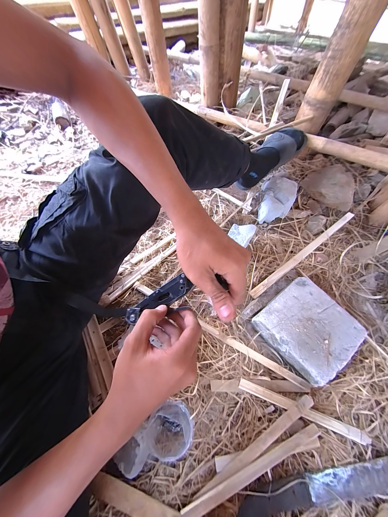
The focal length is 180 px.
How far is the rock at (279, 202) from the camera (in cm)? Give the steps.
Endpoints: (273, 176), (273, 220)
Actual size ≈ 17.3 cm
Size in pixels = 220 - 176 = 44 px
Distance = focal length × actual size / size in pixels = 180 × 17.3 / 44 = 70.8 cm
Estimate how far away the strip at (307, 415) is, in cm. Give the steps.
Endpoints: (239, 381), (371, 442)
Actual size ≈ 32.2 cm
Size in pixels = √((371 - 239)² + (442 - 381)²) = 145 px
Distance = focal length × actual size / size in pixels = 180 × 32.2 / 145 = 40.0 cm
